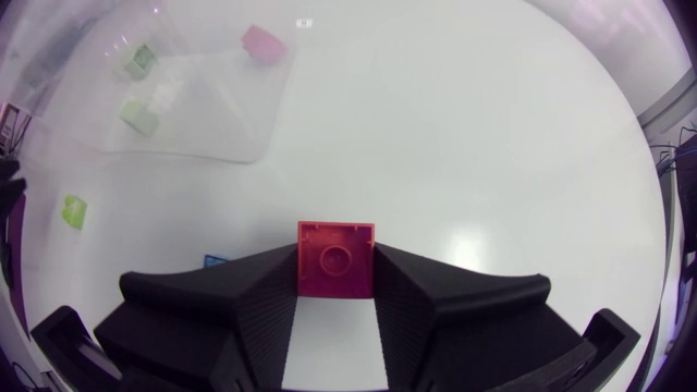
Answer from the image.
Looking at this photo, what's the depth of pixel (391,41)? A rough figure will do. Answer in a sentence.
I'd say 9 in.
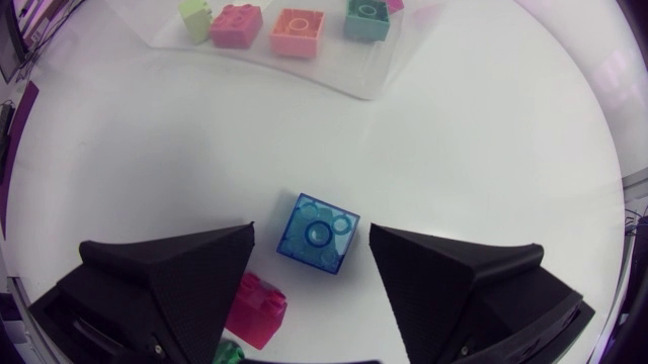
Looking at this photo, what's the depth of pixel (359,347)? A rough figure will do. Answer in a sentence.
I'd say 4 in.
